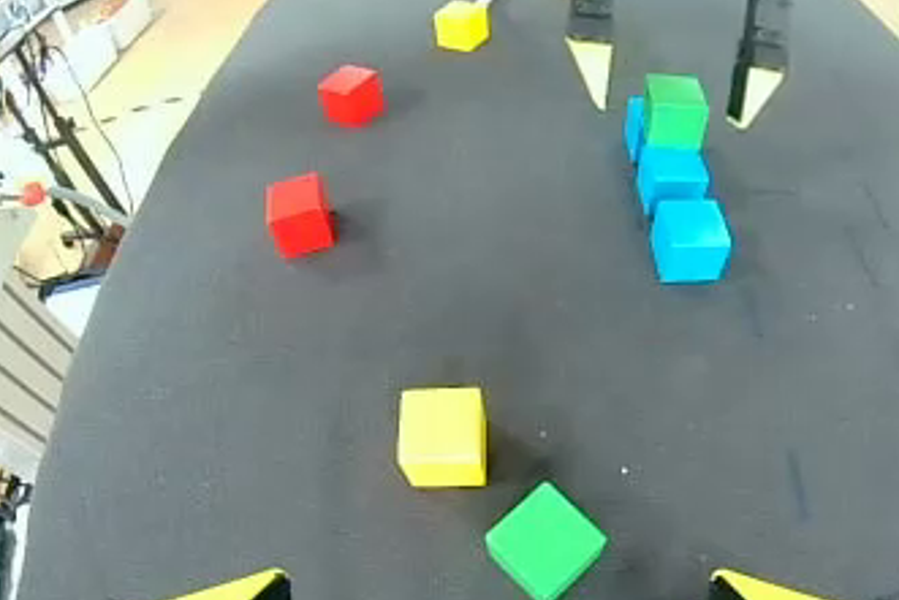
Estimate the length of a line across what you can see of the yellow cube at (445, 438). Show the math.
Physical size ≈ 3.3 cm
Edge pixels: (397, 438), (487, 438)
Apparent size = 487 − 397 = 90 px
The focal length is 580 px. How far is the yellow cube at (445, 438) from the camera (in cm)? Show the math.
Depth = focal length × physical size ÷ apparent size = 580 × 3.3 ÷ 90 = 21.3 cm
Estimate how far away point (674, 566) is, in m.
0.210
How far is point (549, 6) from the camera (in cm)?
43.0
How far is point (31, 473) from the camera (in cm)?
48.8
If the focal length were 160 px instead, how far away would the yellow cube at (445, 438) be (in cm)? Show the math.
Depth = focal length × physical size ÷ apparent size = 160 × 3.3 ÷ 90 = 5.9 cm
